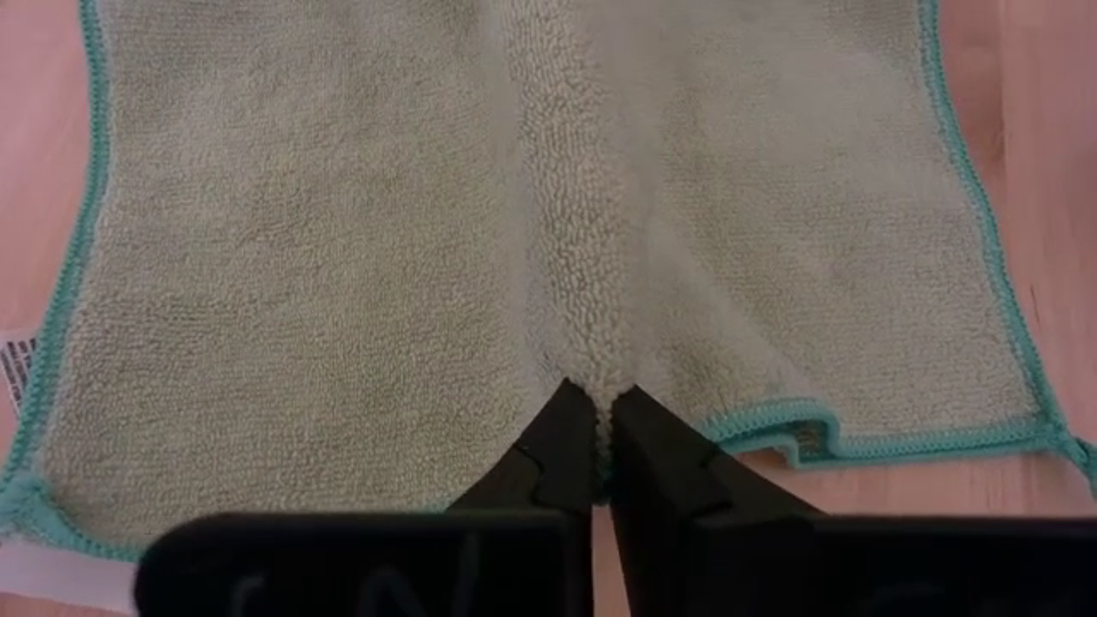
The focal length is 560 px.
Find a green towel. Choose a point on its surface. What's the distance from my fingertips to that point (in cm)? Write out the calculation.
Where the fingertips would meet: pixel (604, 410), depth ≈ 11.0 cm
Green towel: pixel (448, 203), depth ≈ 17.4 cm
Forward = object depth − fingertip depth = 17.4 − 11.0 = 6.4 cm
Right of the fingertips ≈ -4.3 cm
Down from the fingertips ≈ -5.4 cm
Distance = √(forward² + right² + down²) = √(6.4² + (-4.3)² + (-5.4)²) = 9.4 cm
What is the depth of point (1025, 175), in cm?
19.8
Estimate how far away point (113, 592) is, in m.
0.140
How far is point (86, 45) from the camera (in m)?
0.182
